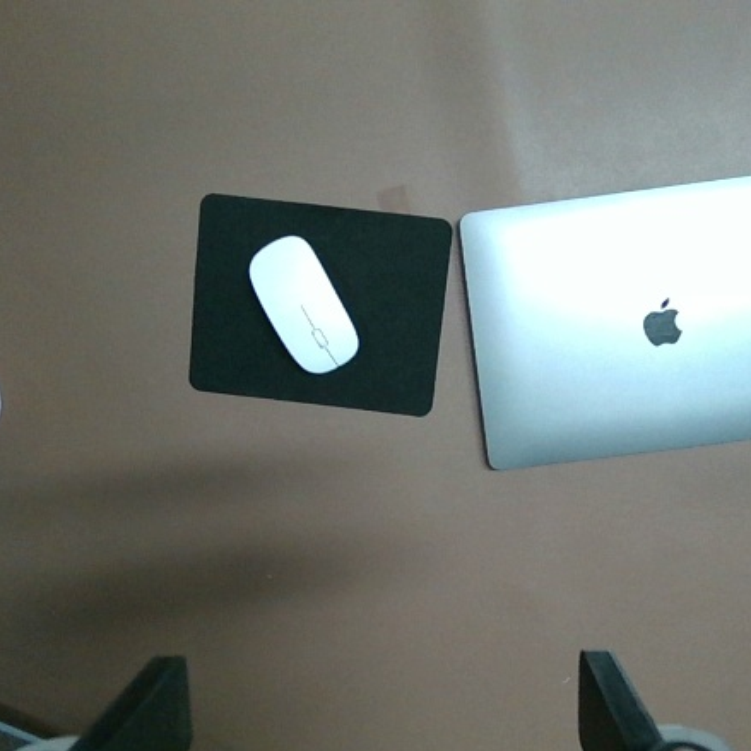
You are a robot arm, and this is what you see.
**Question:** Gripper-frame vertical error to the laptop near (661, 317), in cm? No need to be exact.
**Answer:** 11cm up

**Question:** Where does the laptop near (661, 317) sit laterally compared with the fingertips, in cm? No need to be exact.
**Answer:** 20cm right

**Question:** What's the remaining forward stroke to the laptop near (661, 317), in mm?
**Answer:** 384mm

